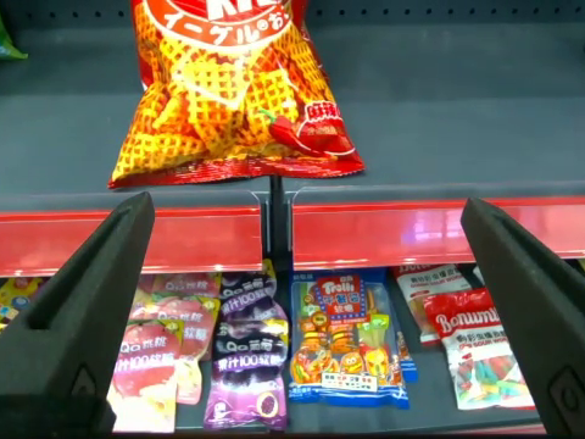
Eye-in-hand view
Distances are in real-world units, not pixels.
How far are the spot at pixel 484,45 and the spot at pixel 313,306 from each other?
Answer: About 42.4cm.
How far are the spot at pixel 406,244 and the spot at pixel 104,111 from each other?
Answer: About 25.3cm.
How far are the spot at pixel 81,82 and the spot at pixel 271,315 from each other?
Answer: About 43.4cm.
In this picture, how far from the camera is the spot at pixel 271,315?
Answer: It's roughly 64.7cm from the lens.
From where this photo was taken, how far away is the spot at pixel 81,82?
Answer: 35.2cm or so.
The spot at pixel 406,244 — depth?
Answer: 25.1cm.
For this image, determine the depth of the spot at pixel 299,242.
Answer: 24.4cm from the camera.
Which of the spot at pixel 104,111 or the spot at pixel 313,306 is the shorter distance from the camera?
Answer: The spot at pixel 104,111 is closer to the camera.
